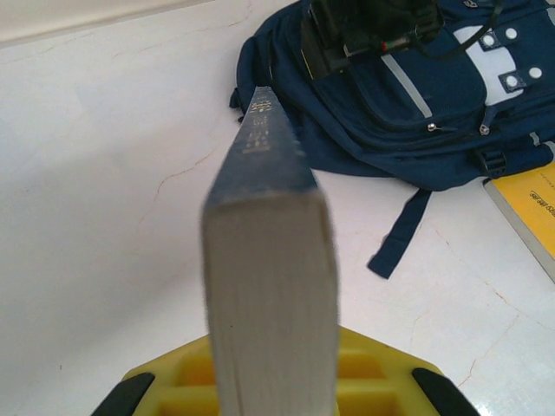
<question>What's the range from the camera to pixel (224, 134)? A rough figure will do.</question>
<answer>0.43 m</answer>
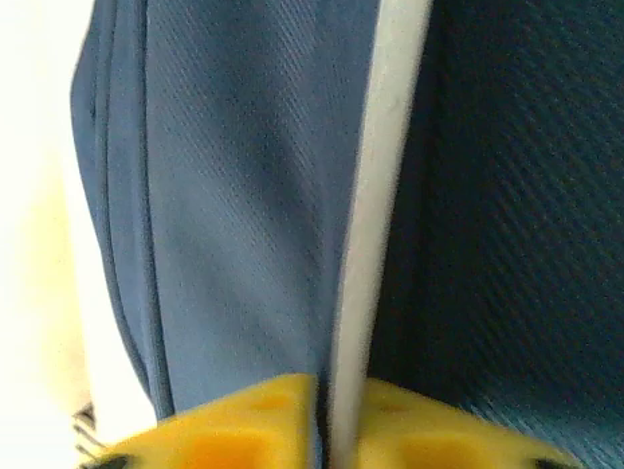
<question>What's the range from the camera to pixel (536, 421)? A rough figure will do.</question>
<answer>0.09 m</answer>
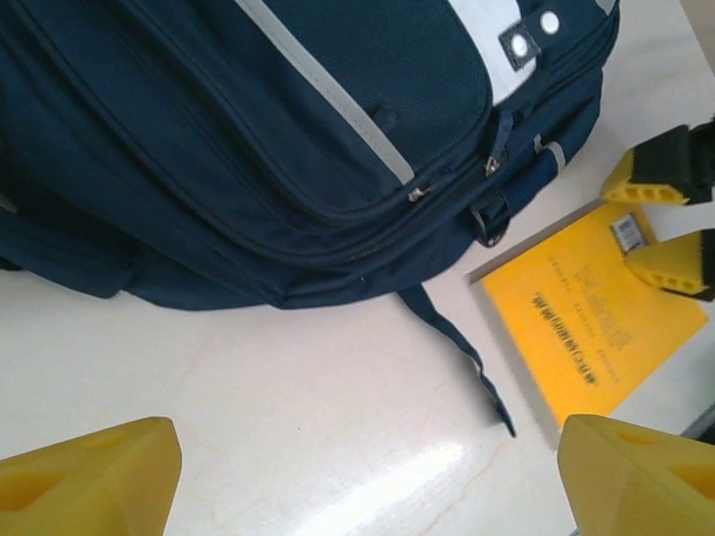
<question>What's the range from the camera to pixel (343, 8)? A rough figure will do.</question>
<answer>0.24 m</answer>
